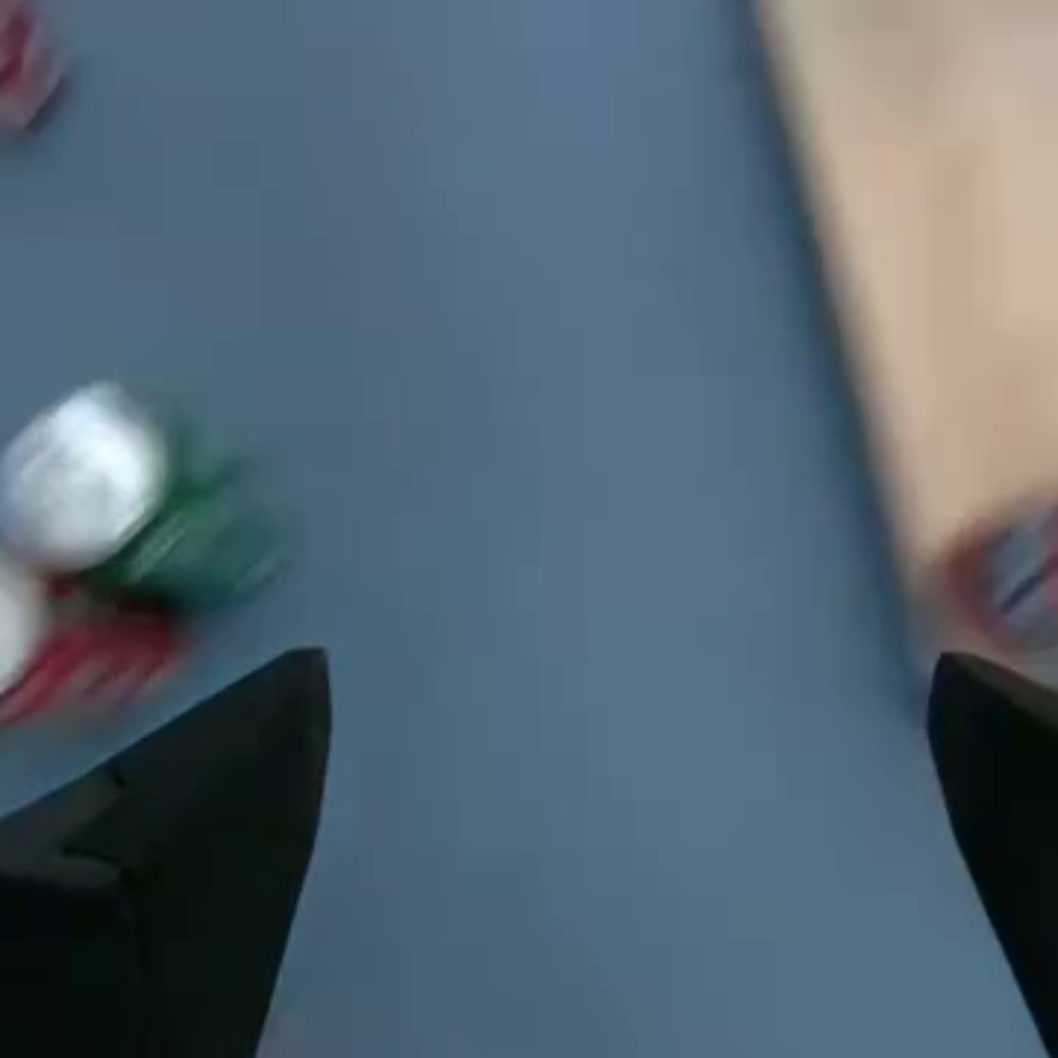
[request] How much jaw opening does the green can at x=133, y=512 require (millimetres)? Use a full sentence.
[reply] Measured across, the green can at x=133, y=512 comes to 59mm.
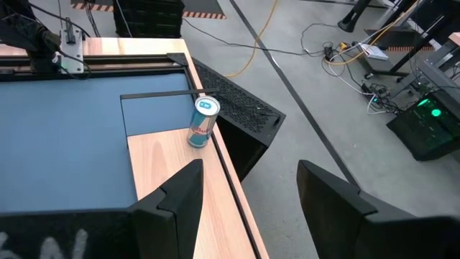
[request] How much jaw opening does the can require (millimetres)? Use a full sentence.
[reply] Measured across, the can comes to 49mm.
